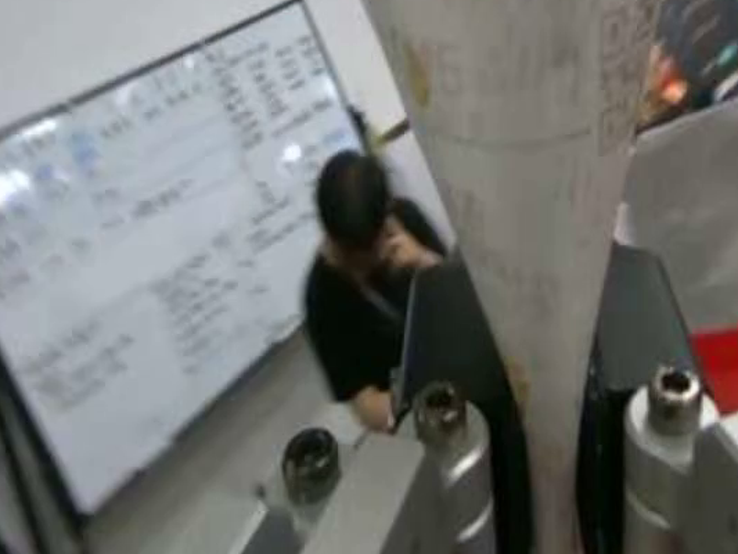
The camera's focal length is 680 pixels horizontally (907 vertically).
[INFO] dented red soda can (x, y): Not in frame
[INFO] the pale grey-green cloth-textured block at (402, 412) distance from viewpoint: Not in frame
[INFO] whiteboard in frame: Yes
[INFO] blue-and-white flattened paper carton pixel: Not in this picture
